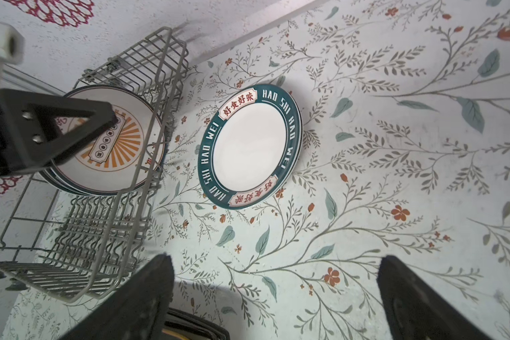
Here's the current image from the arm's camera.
How far laterally do the gripper fingers have to travel to be aligned with the plates at (113, 153) in centimeters? Count right as positive. Answer: -28.3
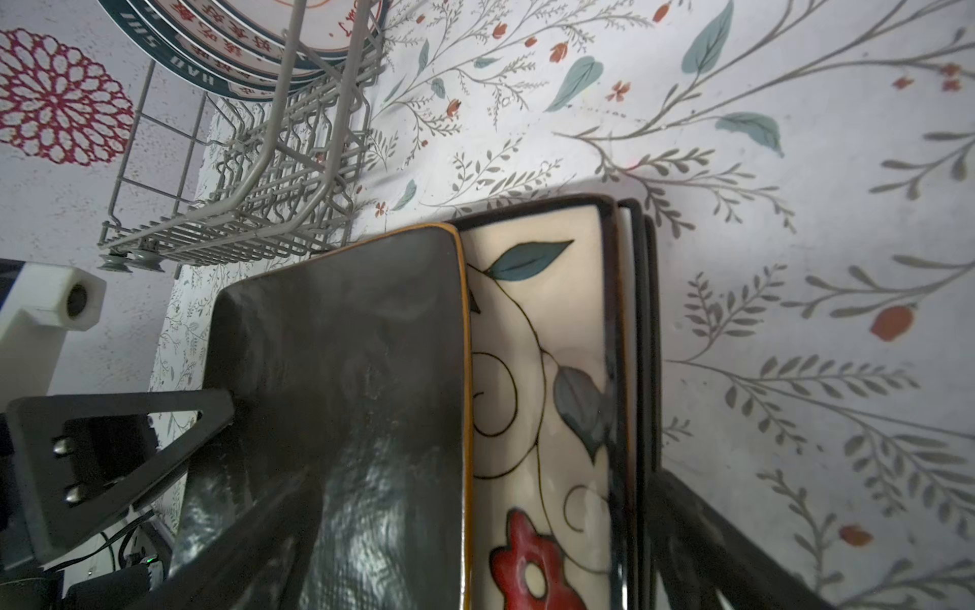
How far laterally do the gripper fingers have to travel to be aligned with the cream floral plate at (539, 343) in centimeters? Positive means right. Answer: 2.2
